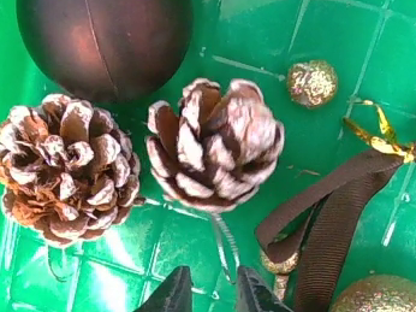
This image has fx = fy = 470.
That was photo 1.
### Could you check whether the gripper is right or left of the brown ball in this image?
right

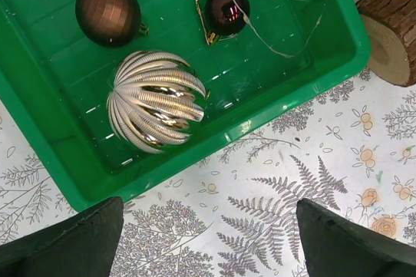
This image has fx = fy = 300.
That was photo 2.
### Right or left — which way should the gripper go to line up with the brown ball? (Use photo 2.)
left

